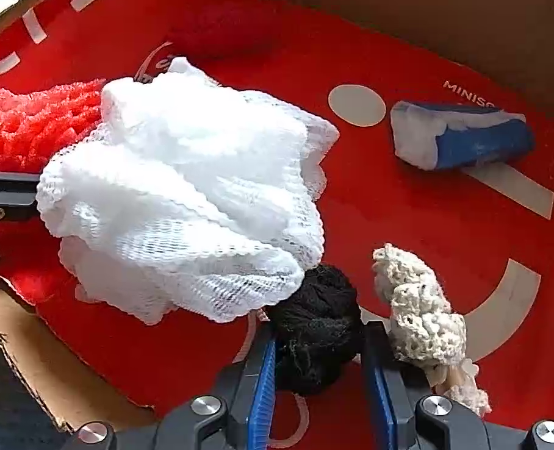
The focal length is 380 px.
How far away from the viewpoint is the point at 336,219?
0.530 feet

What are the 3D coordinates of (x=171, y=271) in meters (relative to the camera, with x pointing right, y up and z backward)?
(-0.026, -0.011, -0.088)

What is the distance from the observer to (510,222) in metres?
0.160

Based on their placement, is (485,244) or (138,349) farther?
(485,244)

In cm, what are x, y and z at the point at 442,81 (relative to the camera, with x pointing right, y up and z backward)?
(10.0, 9.0, -20.5)

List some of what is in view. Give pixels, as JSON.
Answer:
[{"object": "black mesh ball", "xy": [318, 324]}, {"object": "white mesh pouf", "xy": [187, 196]}]

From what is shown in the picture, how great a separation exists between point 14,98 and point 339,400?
0.180 m

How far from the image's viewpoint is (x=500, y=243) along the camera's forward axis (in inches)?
6.08

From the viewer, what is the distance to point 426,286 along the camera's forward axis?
0.093m

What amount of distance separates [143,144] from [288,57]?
149 millimetres

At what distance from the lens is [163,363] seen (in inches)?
5.12

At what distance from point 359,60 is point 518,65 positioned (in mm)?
101

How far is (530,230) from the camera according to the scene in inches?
6.18

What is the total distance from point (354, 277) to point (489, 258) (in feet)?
0.213

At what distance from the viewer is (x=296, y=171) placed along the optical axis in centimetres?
10.0

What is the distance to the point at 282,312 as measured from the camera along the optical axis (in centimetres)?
11.5

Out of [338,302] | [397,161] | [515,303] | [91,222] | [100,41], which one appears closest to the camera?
[91,222]

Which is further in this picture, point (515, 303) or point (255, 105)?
point (515, 303)
